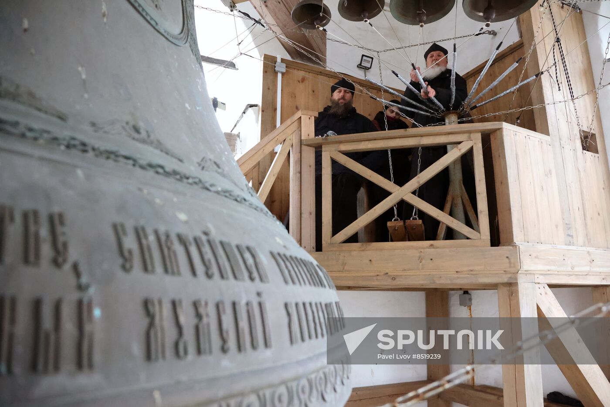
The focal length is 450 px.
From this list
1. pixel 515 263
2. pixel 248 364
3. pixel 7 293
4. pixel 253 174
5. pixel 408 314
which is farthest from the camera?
pixel 408 314

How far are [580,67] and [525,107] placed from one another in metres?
0.68

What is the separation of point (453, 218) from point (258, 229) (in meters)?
2.10

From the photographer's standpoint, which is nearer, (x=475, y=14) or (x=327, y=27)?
(x=475, y=14)

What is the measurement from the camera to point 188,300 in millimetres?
394

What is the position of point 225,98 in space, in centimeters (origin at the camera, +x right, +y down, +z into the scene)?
(-91, -122, 523)

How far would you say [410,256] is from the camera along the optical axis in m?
2.46

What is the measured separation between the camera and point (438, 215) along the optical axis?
2.51 metres

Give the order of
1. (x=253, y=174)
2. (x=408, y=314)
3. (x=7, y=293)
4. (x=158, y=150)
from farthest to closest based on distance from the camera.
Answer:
(x=408, y=314)
(x=253, y=174)
(x=158, y=150)
(x=7, y=293)

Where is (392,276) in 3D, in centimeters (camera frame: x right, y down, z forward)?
(49, 40, 251)

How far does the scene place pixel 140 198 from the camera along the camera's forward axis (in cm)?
42

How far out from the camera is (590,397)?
2678 mm

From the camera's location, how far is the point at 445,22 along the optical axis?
15.0ft

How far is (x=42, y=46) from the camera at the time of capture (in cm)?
51

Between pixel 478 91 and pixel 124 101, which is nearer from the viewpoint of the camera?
pixel 124 101

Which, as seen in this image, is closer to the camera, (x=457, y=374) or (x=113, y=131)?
(x=113, y=131)

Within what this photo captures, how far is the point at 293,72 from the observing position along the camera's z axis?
4.23 m

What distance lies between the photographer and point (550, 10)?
11.1 feet

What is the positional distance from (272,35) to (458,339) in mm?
3308

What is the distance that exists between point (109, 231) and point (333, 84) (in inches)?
150

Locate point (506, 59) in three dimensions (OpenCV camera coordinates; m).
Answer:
(1.69, -1.21, 3.80)

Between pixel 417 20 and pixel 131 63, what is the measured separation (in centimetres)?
266

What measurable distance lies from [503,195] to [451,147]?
0.50 metres
